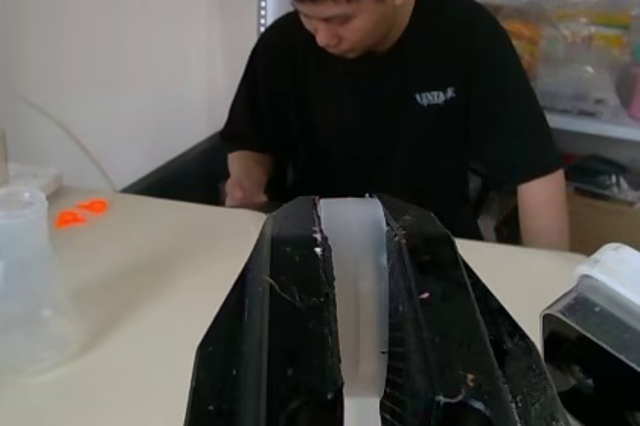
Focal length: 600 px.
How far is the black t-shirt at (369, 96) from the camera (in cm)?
98.6
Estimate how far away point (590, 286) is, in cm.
14.3
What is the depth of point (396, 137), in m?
0.98
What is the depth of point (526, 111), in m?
0.93
